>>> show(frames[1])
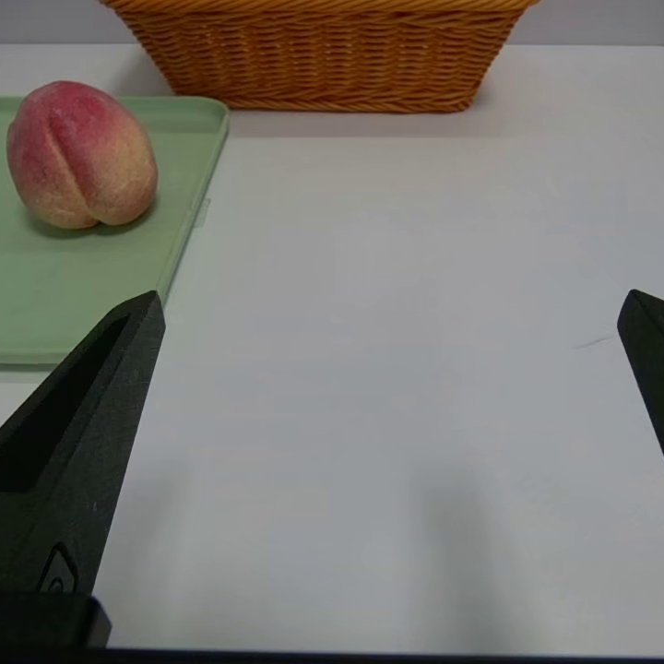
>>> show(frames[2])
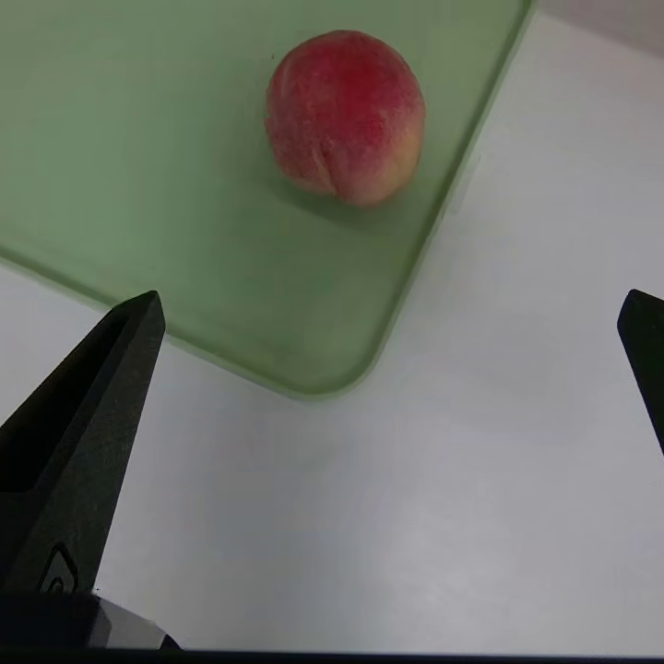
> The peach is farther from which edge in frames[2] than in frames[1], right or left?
left
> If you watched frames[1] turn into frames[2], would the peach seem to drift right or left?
right
